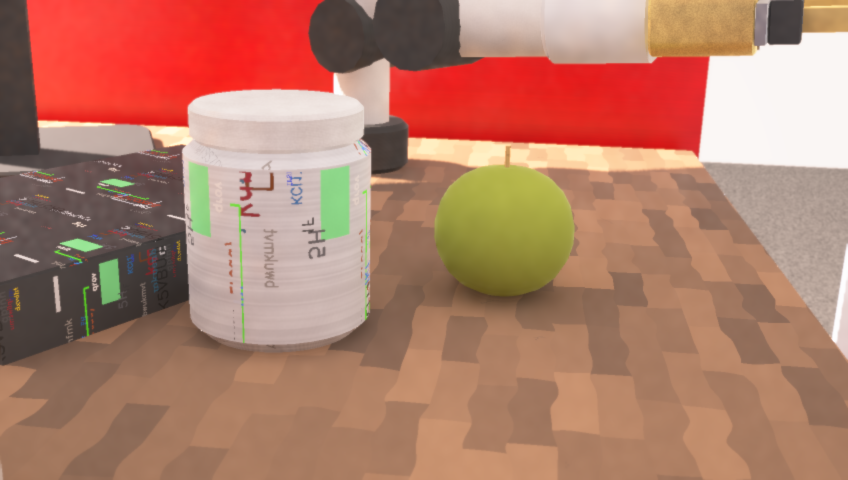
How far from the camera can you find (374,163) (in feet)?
2.303

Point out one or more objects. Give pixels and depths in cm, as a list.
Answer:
- jar [277, 218]: 37.4 cm

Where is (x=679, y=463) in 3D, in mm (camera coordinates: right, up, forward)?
(84, -74, 318)

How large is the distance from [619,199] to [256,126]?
1.145 ft

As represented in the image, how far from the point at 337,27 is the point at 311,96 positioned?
282 millimetres

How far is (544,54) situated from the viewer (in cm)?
55.5

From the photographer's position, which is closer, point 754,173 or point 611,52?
point 611,52

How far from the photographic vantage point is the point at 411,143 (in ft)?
2.697

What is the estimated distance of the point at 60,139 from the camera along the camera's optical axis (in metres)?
0.753

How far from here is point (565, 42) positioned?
53.5 cm

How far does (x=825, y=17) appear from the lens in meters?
0.476

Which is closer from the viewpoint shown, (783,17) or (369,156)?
(369,156)

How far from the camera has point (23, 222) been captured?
17.68 inches

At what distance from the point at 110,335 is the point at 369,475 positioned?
0.159 metres

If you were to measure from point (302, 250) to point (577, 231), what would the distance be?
24.2cm

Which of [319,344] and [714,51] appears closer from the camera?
[319,344]

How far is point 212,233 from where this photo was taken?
38.2 cm

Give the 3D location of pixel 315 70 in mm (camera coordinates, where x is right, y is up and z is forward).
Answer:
(-98, 153, 869)
